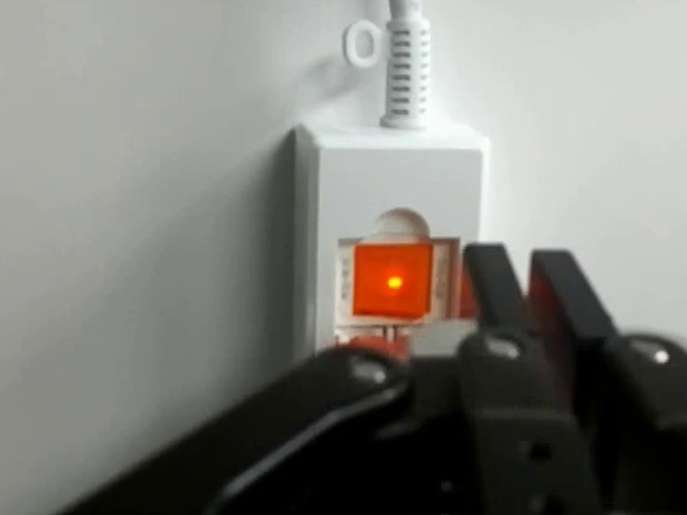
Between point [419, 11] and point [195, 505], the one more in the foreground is point [195, 505].
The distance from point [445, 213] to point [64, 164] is 4.2 in.
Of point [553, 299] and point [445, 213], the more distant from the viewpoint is point [445, 213].
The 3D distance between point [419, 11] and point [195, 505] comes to 7.4 in.
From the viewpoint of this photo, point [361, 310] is 9.8 in away.
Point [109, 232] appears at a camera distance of 10.8 in.
